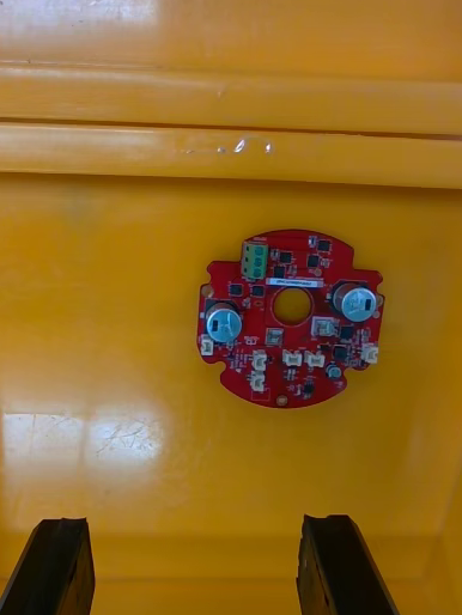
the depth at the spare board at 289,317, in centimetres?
23.8 centimetres

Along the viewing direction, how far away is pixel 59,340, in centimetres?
23.9 centimetres

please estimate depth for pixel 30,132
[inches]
5.6 inches

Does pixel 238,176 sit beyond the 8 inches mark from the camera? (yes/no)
no

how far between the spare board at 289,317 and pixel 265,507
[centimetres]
13.2 centimetres

